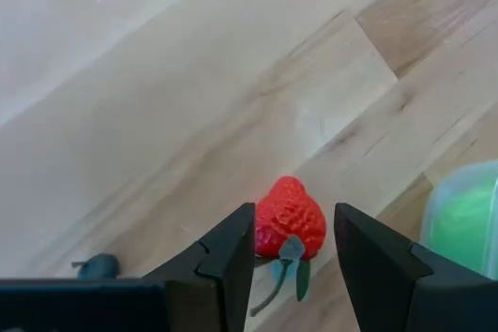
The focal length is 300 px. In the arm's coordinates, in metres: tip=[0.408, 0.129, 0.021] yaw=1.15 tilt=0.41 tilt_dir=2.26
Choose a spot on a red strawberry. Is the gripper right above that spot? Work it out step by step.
Red strawberry: at (290, 224)
Where the gripper would land: (292, 213)
Error right in the image ≈ -0.002 m
Error up in the image ≈ -0.004 m
Image right, in the arm's axes = (cos(yaw), sin(yaw)) = (cos(1.15), sin(1.15)) = (0.408, 0.913)
Image up, in the arm's axes = (-sin(yaw), cos(yaw)) = (-0.913, 0.408)
Move = error right · image right + error up · image up = -0.002 · (0.408, 0.913) + (-0.004) · (-0.913, 0.408) = (0.003, -0.003) m
New position = tip + move = (0.408, 0.129) + (0.003, -0.003) = (0.411, 0.126) m
Distance to move = √(0.003² + (-0.003)²) = 0.004 m
Lined up (within 0.02 m)? 0.004 < 0.02, so yes
